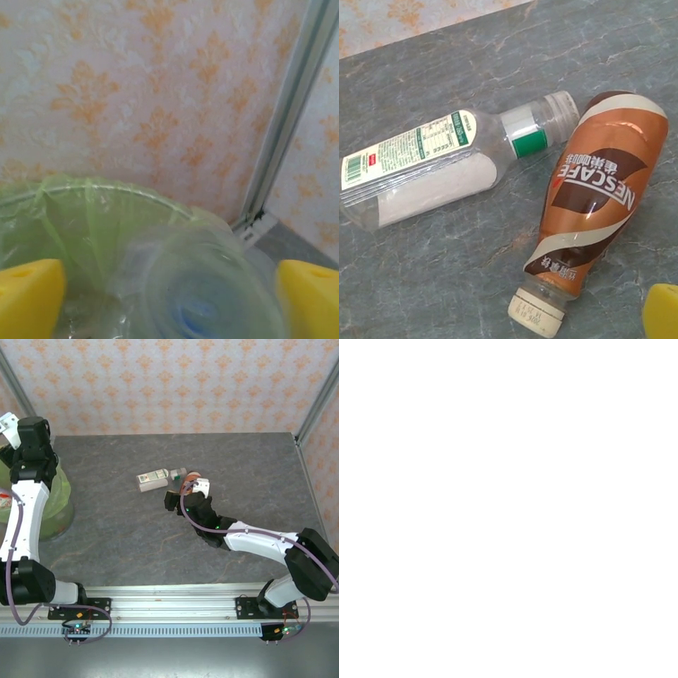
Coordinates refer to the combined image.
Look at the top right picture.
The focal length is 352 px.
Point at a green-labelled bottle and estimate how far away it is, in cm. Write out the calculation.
Location: (421, 166)
Edge pixels: (444, 117), (472, 194)
Apparent span = √((472 − 444)² + (194 − 117)²) = 82 px
Real span ≈ 6.8 cm
Depth = focal length × real span / apparent span = 352 × 6.8 / 82 = 29.2 cm
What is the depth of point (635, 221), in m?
0.243
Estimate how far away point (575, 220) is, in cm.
20.8
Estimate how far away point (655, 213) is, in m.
0.242
